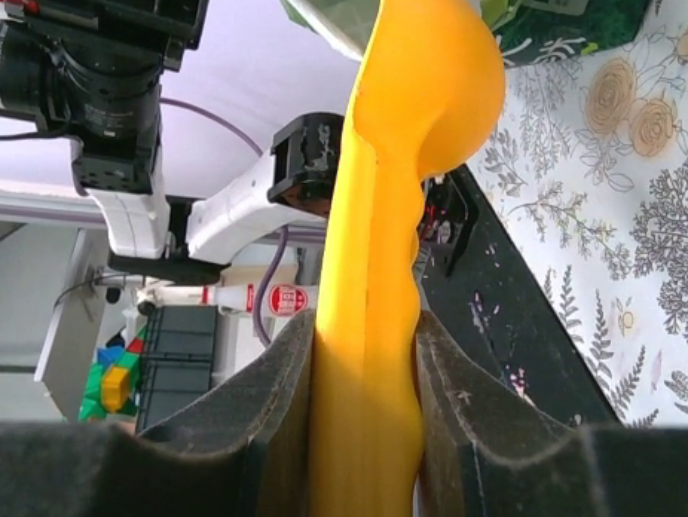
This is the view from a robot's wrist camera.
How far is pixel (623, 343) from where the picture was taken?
Approximately 10.6 inches.
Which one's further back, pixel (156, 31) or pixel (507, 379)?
Pixel (507, 379) sits farther back.
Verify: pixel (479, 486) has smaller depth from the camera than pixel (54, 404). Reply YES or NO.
YES.
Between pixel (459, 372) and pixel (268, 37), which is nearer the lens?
Pixel (459, 372), by the look of it.
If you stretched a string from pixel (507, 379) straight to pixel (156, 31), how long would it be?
11.8 inches or so.
